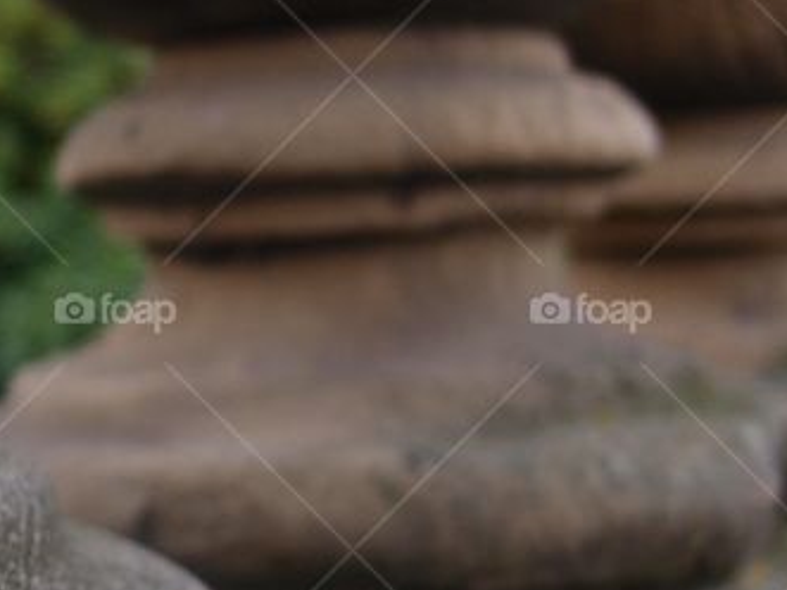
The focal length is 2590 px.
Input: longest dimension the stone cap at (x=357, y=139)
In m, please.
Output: 0.146
